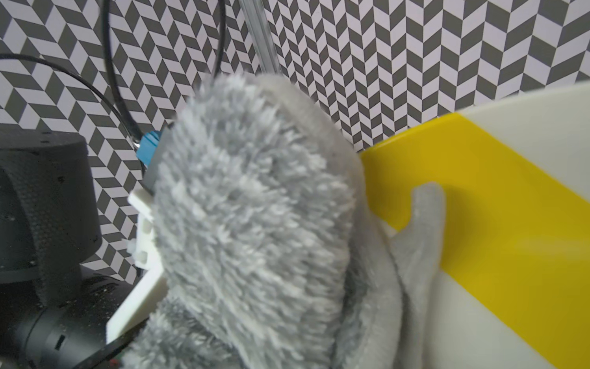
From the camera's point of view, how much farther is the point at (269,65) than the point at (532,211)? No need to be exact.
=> roughly 523 mm
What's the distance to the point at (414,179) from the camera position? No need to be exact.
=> roughly 104 mm
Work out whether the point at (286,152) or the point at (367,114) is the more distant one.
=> the point at (367,114)
